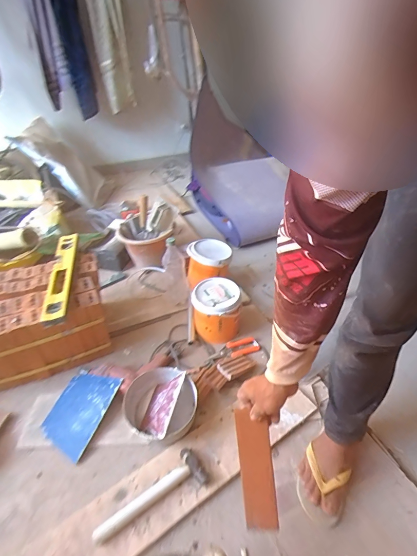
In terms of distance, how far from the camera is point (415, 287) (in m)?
0.543

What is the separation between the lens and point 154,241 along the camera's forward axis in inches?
51.08

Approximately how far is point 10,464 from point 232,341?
68.0 centimetres

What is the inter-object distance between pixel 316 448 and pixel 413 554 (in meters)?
0.247

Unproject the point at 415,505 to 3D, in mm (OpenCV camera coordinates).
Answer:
(459, 505, 700)

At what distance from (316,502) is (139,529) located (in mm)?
381

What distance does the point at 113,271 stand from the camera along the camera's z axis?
1.383m

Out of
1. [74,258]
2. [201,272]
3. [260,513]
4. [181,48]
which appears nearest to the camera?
[260,513]

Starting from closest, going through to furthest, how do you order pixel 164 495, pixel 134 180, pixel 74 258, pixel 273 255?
1. pixel 164 495
2. pixel 74 258
3. pixel 273 255
4. pixel 134 180

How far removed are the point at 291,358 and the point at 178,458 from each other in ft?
1.538

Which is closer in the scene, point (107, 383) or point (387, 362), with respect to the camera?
point (387, 362)

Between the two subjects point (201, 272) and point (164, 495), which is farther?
point (201, 272)

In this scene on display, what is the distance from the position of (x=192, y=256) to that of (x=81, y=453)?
2.282 feet

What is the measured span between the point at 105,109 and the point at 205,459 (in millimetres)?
1892

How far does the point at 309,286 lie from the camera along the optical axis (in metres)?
0.394

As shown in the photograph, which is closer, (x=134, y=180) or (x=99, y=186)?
(x=99, y=186)

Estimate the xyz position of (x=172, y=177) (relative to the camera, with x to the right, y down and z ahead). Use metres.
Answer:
(-0.257, -0.723, 2.272)

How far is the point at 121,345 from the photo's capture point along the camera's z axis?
3.486ft

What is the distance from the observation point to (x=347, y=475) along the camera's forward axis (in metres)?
0.704

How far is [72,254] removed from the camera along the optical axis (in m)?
1.032

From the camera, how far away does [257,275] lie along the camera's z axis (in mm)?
1383

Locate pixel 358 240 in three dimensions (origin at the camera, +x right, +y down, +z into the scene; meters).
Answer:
(0.157, -0.039, 0.329)

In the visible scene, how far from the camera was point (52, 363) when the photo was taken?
37.30 inches
